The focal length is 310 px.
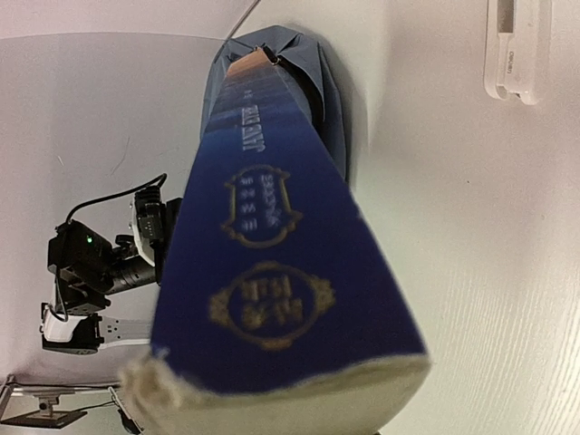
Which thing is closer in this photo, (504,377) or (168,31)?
(504,377)

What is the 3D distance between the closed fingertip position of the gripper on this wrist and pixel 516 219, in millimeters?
185

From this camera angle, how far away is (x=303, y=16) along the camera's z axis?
406 mm

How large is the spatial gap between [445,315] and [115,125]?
0.85 metres

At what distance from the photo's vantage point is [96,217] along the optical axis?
74.5 cm

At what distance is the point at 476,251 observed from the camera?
0.21 m

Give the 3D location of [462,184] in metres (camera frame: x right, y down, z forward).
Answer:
(0.140, -0.026, 0.216)

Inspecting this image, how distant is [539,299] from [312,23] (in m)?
0.43

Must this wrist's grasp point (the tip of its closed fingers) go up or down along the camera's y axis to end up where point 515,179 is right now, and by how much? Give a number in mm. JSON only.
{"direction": "up", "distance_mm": 78}

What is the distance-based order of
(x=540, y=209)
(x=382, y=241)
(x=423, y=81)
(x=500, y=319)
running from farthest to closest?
(x=382, y=241) → (x=423, y=81) → (x=500, y=319) → (x=540, y=209)

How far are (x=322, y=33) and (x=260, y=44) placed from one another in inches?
4.31

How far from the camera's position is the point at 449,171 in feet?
0.74

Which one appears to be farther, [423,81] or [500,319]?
[423,81]

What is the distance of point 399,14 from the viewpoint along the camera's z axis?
249mm

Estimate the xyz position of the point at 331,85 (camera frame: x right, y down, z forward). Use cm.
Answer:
(5.6, -15.4, 33.9)

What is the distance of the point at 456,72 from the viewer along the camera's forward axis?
206mm

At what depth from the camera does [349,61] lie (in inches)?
12.83

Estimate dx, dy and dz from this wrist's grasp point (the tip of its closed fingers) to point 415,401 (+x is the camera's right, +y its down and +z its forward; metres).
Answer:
(0.130, 0.132, 0.162)

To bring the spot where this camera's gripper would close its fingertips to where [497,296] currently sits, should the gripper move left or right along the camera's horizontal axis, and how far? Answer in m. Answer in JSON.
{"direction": "right", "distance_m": 0.156}

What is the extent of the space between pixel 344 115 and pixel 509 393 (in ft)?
1.07

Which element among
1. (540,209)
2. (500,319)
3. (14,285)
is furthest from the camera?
(14,285)

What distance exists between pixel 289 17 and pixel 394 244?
400mm

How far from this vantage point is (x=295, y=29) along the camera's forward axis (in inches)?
16.89

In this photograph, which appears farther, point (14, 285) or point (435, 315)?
point (14, 285)

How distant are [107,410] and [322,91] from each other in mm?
1203

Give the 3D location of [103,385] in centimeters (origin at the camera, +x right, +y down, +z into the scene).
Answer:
(-56.4, 52.6, 77.3)

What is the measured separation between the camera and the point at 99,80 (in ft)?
2.30
